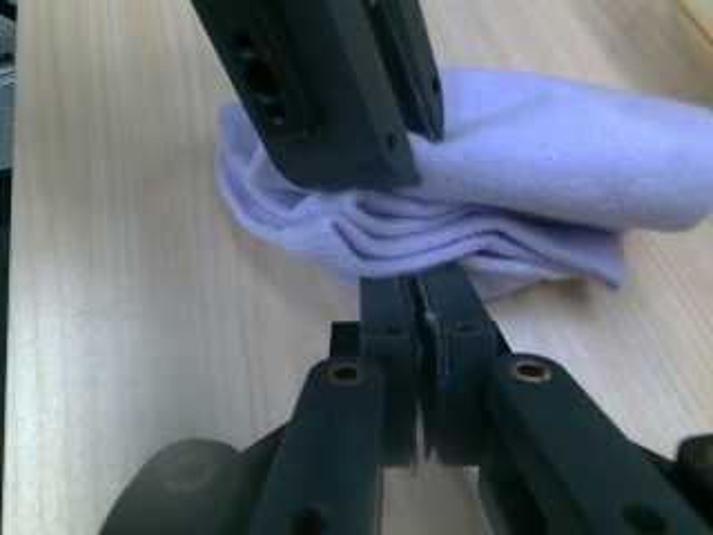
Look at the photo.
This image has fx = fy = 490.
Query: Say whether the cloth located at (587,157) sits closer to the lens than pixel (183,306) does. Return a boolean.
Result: True
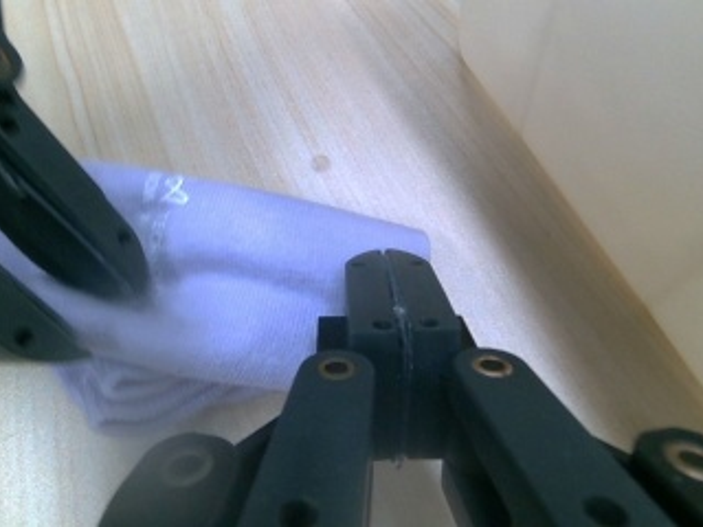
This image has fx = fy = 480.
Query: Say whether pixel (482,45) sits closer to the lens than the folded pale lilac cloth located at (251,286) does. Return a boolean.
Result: False
